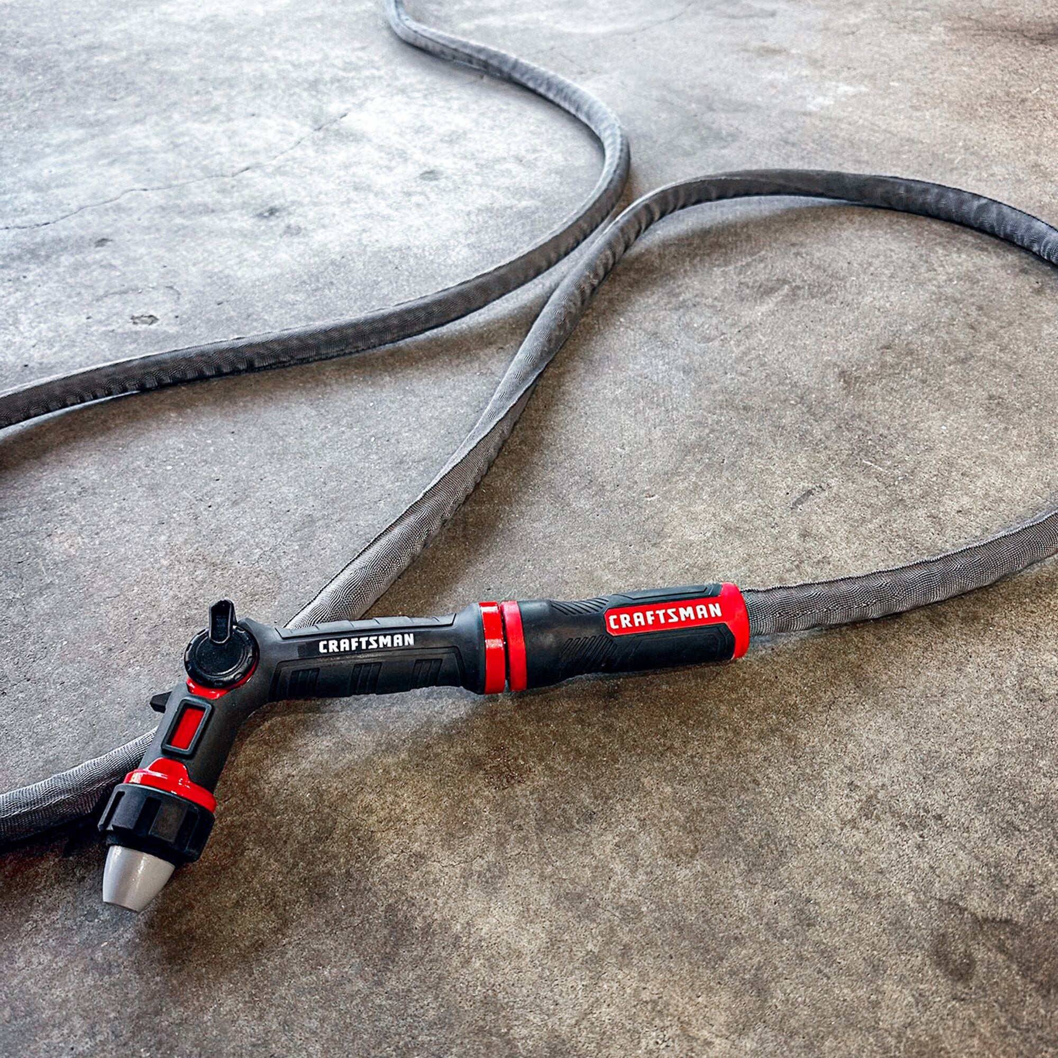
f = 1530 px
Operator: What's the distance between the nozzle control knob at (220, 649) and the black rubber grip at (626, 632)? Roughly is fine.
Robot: The straight-line distance between the nozzle control knob at (220, 649) and the black rubber grip at (626, 632) is 21 cm.
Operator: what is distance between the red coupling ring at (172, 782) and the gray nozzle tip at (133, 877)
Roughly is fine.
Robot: The straight-line distance between the red coupling ring at (172, 782) and the gray nozzle tip at (133, 877) is 5 cm.
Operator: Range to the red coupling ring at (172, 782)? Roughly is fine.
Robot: The red coupling ring at (172, 782) has a depth from the camera of 75 cm.
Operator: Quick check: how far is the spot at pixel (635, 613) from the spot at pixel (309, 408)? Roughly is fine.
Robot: Measured point to point, the spot at pixel (635, 613) and the spot at pixel (309, 408) are 34 cm apart.
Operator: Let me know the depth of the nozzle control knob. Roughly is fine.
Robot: Along the camera's viewing axis, the nozzle control knob is 78 cm out.
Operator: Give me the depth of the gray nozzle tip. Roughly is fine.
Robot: Along the camera's viewing axis, the gray nozzle tip is 72 cm out.
